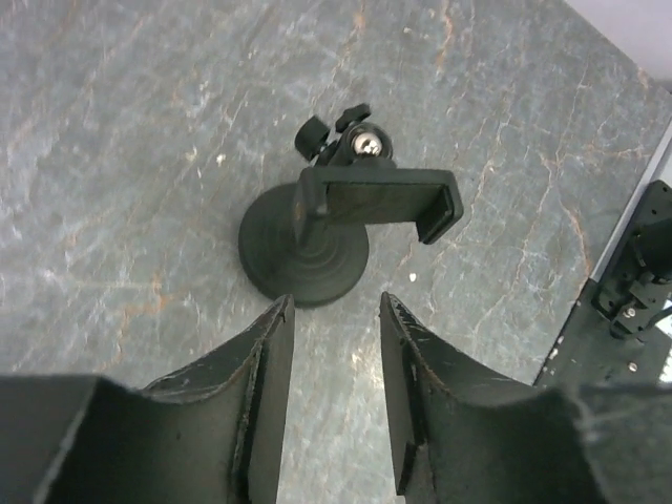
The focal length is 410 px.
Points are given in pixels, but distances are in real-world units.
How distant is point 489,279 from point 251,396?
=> 359 millimeters
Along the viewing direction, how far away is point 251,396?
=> 79 millimeters
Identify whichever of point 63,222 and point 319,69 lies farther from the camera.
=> point 319,69
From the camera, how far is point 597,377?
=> 397 millimeters
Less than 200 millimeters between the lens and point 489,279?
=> no
